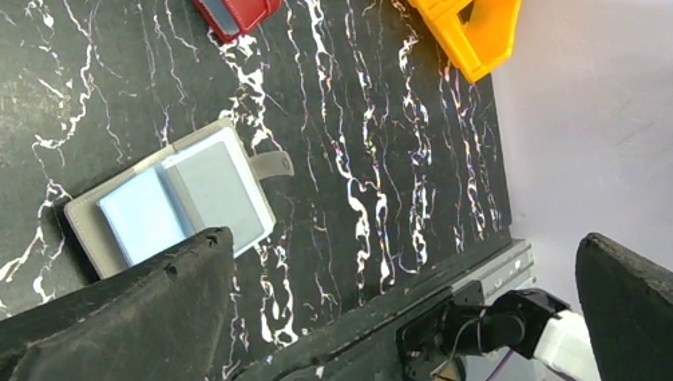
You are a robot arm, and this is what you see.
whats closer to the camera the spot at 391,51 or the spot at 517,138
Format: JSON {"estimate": "spot at 391,51"}
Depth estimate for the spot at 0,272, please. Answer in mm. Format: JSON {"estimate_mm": 372}
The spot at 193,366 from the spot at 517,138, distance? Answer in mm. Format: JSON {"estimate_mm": 856}
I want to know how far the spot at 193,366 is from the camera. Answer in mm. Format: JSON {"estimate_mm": 128}
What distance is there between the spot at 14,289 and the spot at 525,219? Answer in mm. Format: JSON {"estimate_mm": 754}
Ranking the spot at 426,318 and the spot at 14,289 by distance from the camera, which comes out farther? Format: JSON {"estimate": "spot at 426,318"}
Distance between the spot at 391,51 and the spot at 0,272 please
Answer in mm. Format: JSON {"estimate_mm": 466}
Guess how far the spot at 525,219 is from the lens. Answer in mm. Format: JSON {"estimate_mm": 934}
